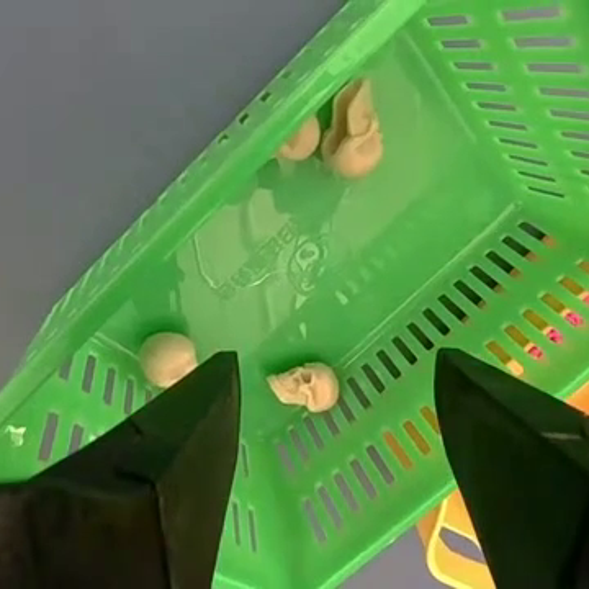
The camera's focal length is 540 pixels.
gripper move to the cream skull near (305, 386) (L/R, U/D, F/B)	0.004 m to the left, 0.032 m down and 0.055 m forward
lateral and vertical gripper move to the green basket near (514, 246)	0.064 m to the right and 0.010 m up
lens-to-green basket near (514, 246) distance	0.173 m
